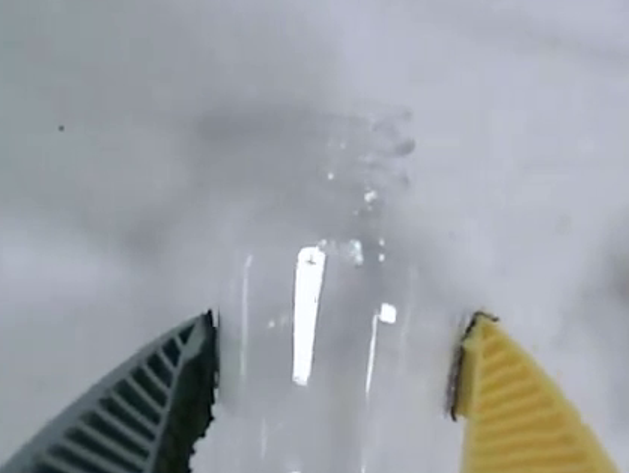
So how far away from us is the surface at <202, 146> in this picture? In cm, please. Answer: 12.5 centimeters.
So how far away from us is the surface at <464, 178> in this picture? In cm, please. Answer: 13.0 centimeters.
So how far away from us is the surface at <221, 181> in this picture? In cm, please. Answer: 12.8 centimeters.
